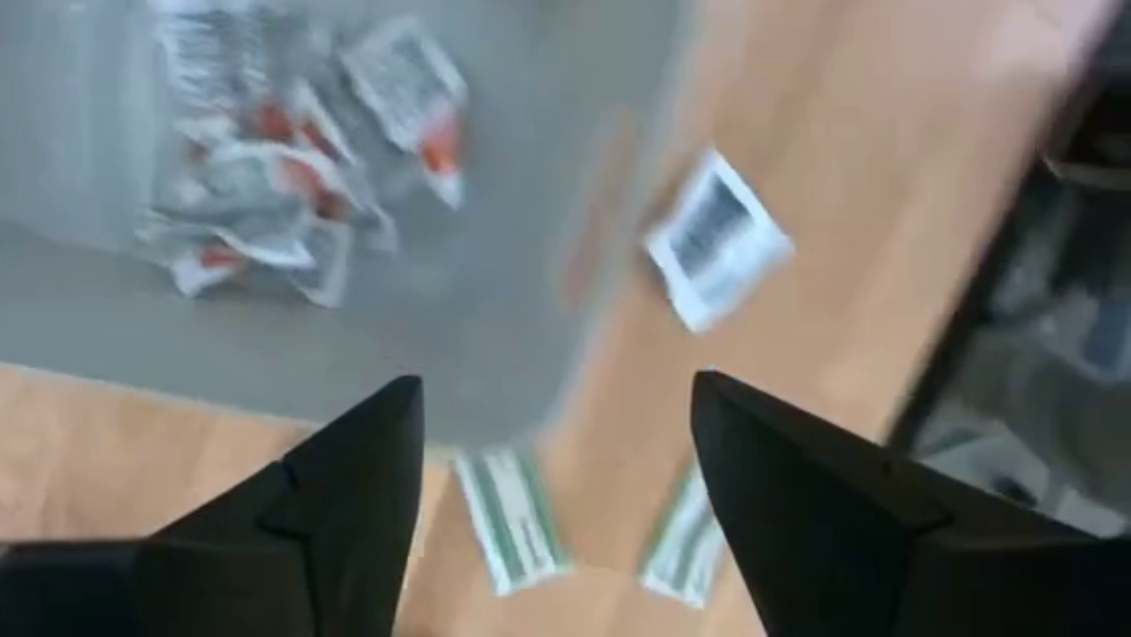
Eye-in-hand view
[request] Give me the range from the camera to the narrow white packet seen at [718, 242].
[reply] About 9.7 inches.
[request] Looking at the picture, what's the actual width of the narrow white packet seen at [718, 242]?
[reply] About 1.8 inches.
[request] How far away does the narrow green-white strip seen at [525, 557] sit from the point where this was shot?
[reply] About 10.6 inches.
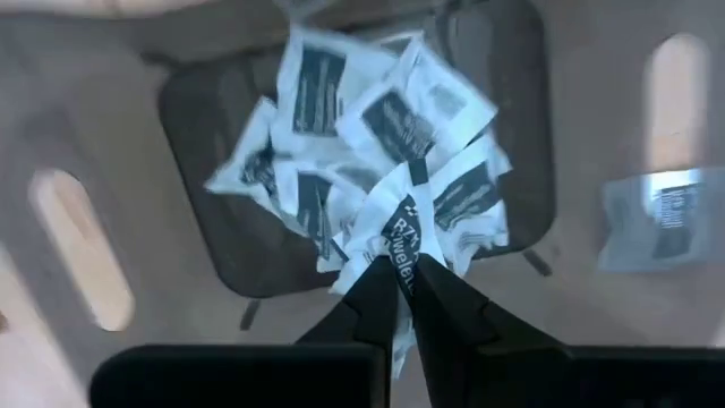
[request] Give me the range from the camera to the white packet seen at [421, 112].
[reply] About 5.8 inches.
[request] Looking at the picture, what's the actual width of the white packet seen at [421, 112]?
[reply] About 2.0 inches.
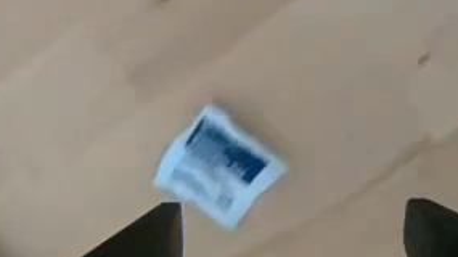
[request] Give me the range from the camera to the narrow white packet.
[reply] About 9.5 inches.
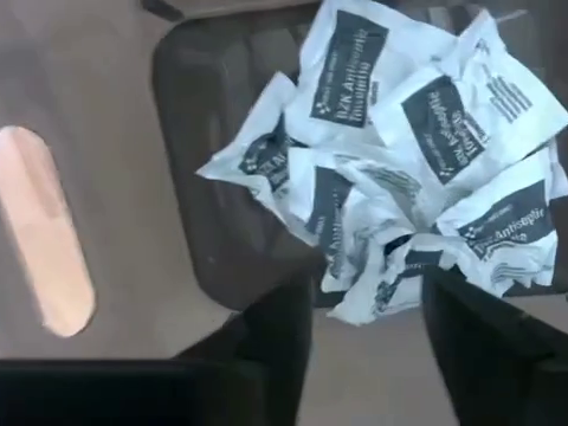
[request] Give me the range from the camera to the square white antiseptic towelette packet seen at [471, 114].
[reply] About 4.9 inches.
